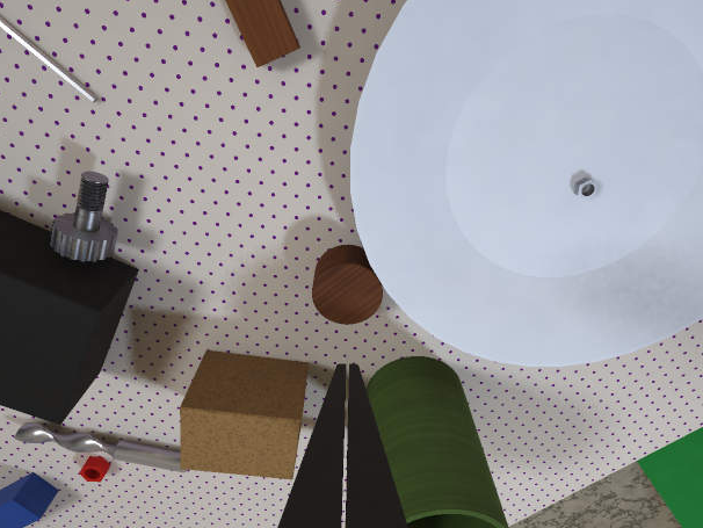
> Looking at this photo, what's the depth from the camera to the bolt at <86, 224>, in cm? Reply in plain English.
It's about 22.6 centimeters away.
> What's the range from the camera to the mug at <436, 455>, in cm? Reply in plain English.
Around 21.8 centimeters.
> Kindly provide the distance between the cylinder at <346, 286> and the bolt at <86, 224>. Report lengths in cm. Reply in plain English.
About 13.3 centimeters apart.
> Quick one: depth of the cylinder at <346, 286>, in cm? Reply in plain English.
23.7 centimeters from the camera.
